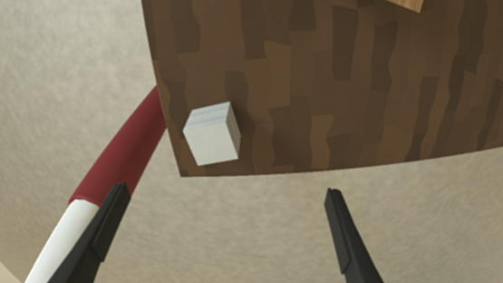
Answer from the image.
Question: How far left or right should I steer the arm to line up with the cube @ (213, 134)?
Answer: Left: 2.6 centimetres

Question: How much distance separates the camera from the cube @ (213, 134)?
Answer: About 25.5 centimetres

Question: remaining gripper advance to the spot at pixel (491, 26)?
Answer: About 17.8 centimetres

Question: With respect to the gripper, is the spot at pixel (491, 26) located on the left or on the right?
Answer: Right

